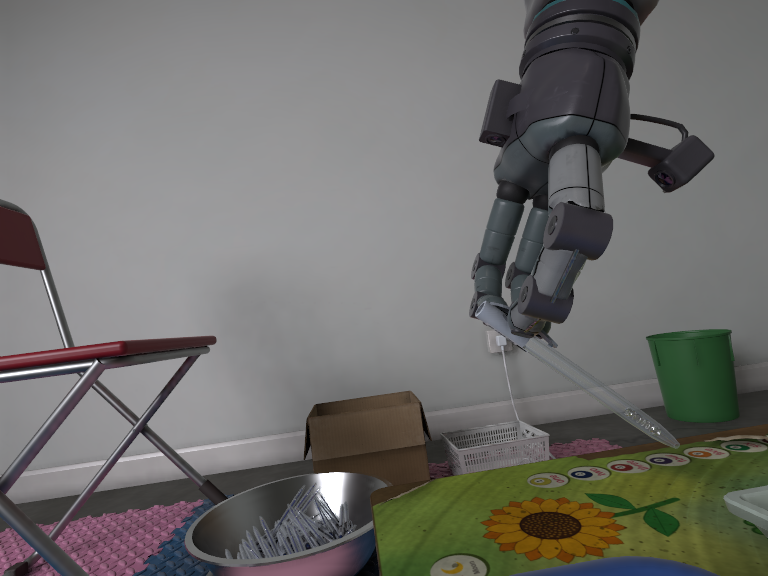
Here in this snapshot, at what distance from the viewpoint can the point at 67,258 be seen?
1.56 meters

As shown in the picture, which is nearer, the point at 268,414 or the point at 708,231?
the point at 268,414

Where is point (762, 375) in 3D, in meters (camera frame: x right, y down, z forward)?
(1.440, 0.333, 1.670)

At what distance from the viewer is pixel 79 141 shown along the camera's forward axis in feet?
5.27

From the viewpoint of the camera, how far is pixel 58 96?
1.62 m

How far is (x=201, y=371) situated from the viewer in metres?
1.56

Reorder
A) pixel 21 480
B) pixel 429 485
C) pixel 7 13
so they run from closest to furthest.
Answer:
pixel 429 485
pixel 21 480
pixel 7 13

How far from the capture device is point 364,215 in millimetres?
1646

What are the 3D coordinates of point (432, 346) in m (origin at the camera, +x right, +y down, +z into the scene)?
(0.179, 0.215, 1.616)

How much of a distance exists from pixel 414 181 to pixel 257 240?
0.63m

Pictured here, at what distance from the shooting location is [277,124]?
165.7cm

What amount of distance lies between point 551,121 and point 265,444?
5.087ft

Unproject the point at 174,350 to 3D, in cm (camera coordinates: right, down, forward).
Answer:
(-39.4, 11.8, 82.5)

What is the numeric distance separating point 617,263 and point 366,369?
1043mm

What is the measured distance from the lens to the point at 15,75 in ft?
5.29

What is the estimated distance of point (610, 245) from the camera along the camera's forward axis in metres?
1.70

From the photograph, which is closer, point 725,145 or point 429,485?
point 429,485

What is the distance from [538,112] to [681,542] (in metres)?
0.21

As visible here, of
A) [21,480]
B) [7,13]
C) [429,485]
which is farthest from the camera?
[7,13]

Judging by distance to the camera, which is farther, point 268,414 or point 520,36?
point 520,36

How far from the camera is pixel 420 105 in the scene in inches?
66.91

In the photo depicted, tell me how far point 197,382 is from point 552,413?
1.28 metres

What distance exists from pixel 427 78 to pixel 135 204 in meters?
1.20
